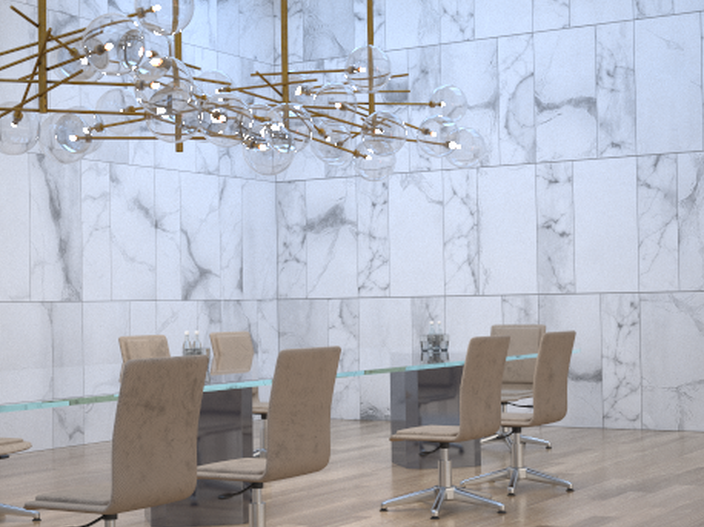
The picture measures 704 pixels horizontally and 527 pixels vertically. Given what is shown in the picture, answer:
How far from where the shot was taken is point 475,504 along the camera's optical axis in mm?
7960

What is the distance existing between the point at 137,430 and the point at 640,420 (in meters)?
8.05

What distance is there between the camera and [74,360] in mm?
11838

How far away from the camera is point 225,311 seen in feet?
44.9

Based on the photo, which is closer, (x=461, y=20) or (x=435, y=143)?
(x=435, y=143)

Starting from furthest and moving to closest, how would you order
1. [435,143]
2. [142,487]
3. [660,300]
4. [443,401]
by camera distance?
1. [660,300]
2. [443,401]
3. [435,143]
4. [142,487]

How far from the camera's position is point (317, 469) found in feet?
20.5

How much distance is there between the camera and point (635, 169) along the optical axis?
1245 centimetres

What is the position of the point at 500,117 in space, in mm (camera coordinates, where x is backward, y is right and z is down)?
(-13167, 1434, -1410)

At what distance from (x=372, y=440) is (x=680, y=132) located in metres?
3.90

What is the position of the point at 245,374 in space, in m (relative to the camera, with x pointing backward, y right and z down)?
(-7.01, -0.55, 0.57)

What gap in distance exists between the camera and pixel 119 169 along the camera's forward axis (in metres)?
12.4

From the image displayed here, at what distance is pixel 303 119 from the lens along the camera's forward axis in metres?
7.50

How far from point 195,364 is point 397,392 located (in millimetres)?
4748

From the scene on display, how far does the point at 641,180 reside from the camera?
12418mm

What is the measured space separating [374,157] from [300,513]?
7.63 feet

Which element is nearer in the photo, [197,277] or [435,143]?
[435,143]

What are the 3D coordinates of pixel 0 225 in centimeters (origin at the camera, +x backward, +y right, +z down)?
(-1115, -286, -31)

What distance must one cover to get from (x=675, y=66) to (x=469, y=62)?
2.08 metres

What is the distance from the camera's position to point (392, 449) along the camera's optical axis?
10128 millimetres

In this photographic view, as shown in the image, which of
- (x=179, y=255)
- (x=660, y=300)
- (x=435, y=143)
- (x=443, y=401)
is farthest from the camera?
(x=179, y=255)

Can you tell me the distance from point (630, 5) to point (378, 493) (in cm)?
603

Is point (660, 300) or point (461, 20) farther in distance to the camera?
point (461, 20)
